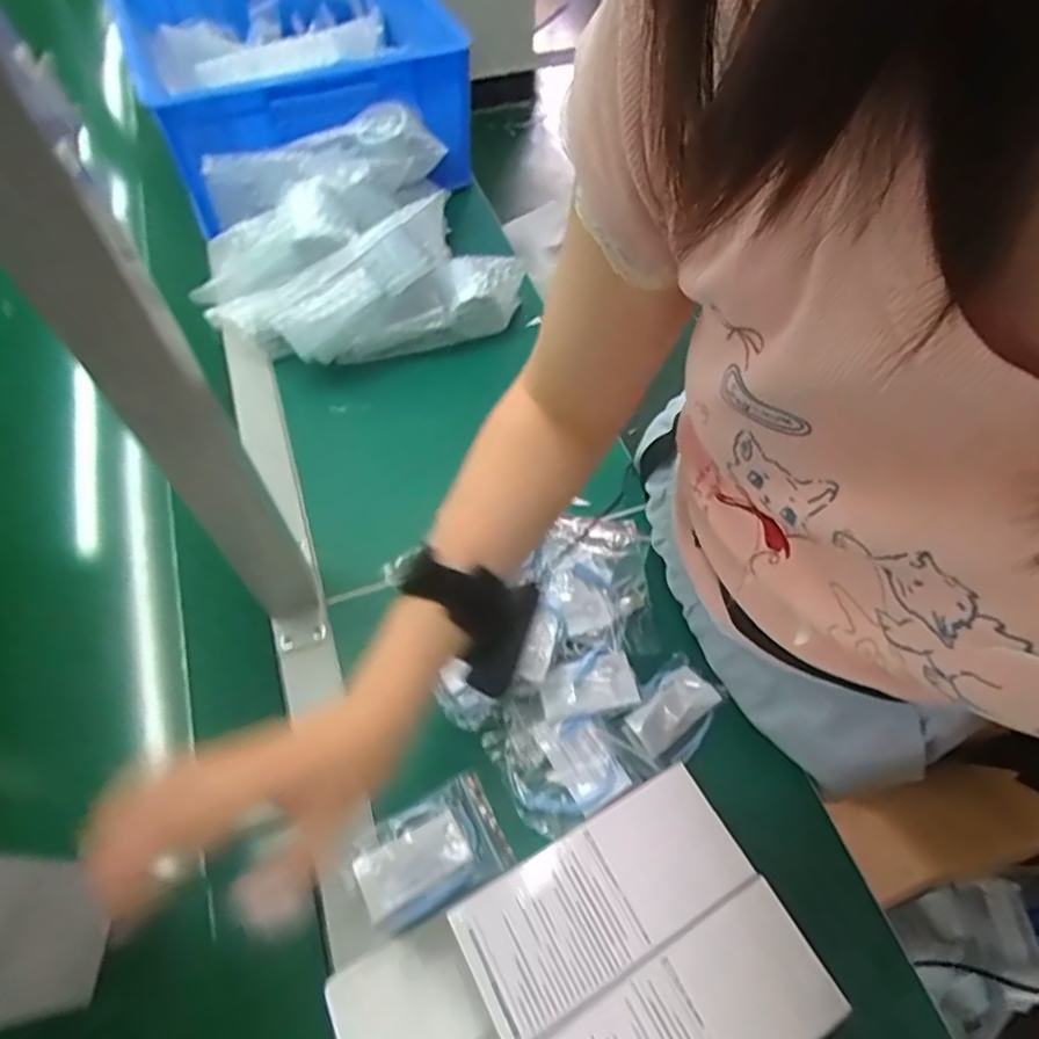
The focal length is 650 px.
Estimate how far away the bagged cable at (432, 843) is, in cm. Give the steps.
Edges: (361, 896), (494, 815)
Physical size: about 10.2 cm
Size in the image = sqrt((494 - 361)^2 + (896 - 815)^2) = 156 px
Depth = focal length * physical size / size in the image = 650 * 10.2 / 156 = 42.5 cm
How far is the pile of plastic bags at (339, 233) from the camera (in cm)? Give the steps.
Edges: (191, 298), (521, 298)
Physical size: about 33.8 cm
Size in the image = 521 - 191 = 330 px
Depth = focal length * physical size / size in the image = 650 * 33.8 / 330 = 66.6 cm
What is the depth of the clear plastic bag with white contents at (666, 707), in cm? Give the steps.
Edges: (703, 678), (639, 754)
Physical size: about 7.3 cm
Size in the image = sqrt((703 - 639)^2 + (754 - 678)^2) = 99 px
Depth = focal length * physical size / size in the image = 650 * 7.3 / 99 = 47.9 cm
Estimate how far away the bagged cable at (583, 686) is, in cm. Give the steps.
Edges: (539, 692), (636, 675)
Physical size: about 7.2 cm
Size in the image = sqrt((636 - 539)^2 + (692 - 675)^2) = 98 px
Depth = focal length * physical size / size in the image = 650 * 7.2 / 98 = 47.8 cm
